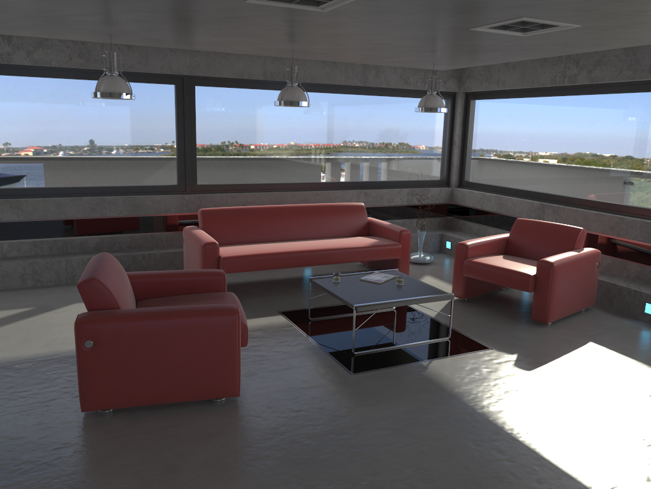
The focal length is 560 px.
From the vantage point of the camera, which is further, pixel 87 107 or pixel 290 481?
pixel 87 107

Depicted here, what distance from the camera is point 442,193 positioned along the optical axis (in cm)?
904

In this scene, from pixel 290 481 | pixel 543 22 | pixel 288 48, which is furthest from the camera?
pixel 288 48

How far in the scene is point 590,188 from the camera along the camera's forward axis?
697cm

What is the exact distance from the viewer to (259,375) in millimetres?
4322

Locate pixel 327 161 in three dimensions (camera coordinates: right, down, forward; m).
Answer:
(0.02, -1.21, 8.22)

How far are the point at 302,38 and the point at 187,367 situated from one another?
3.04m

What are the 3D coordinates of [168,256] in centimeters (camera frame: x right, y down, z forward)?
(-196, 15, 704)

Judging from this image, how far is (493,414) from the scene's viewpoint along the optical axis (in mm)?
3824

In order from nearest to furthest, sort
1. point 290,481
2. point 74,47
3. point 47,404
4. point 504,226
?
point 290,481, point 47,404, point 74,47, point 504,226

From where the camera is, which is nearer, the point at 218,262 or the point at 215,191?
the point at 218,262

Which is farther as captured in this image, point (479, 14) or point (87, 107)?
point (87, 107)

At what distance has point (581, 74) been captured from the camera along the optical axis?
6.76 m

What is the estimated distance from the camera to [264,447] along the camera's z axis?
3351 millimetres

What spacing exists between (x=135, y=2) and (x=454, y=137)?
20.4 ft

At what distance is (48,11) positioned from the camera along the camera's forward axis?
4083mm

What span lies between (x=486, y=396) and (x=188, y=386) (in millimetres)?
2101

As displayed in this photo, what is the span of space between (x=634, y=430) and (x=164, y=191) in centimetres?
576

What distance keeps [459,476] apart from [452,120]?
6.79 metres

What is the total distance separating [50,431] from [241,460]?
1.24 metres

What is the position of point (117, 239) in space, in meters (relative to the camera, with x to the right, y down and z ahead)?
(-2.59, -0.06, 7.04)

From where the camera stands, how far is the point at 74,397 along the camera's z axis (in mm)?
3898

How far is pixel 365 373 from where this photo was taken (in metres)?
4.41
